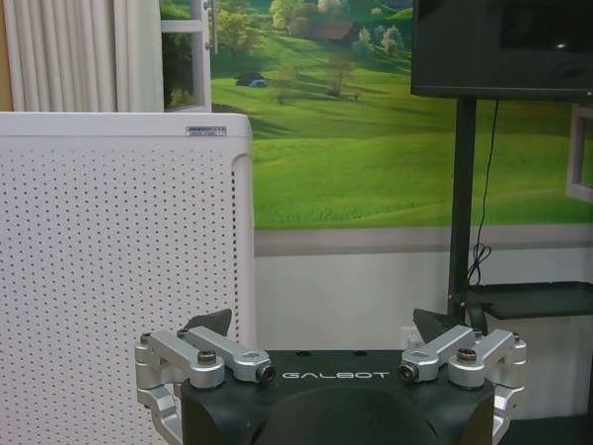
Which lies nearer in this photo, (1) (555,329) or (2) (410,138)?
(2) (410,138)

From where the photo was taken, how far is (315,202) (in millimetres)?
1247

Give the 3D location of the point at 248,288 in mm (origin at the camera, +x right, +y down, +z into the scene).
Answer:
(-93, 127, 748)

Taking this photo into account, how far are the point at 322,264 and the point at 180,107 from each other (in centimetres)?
66.2

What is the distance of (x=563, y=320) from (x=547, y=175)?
52.0 centimetres

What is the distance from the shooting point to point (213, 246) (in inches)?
28.20

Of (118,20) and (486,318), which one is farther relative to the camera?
(486,318)

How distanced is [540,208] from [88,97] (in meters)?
1.42

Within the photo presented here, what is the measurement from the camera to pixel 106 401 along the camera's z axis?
0.74 meters

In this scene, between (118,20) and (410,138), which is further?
(410,138)

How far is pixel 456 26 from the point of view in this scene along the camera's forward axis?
939 millimetres

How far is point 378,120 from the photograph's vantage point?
4.022ft

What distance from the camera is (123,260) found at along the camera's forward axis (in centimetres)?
70.9

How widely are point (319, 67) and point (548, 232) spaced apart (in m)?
0.94

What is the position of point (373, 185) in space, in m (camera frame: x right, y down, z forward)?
(0.248, -0.117, 1.250)

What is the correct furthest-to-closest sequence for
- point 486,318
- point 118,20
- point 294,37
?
point 486,318, point 294,37, point 118,20

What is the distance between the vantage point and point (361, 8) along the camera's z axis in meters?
1.18

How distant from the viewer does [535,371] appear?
1.36 metres

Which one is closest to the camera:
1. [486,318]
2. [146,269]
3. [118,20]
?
[146,269]

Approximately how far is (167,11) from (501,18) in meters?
0.92

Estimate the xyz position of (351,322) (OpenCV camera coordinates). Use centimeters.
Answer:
(18.6, 33.7, 130.3)

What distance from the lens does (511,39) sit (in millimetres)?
957

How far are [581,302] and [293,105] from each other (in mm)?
1021
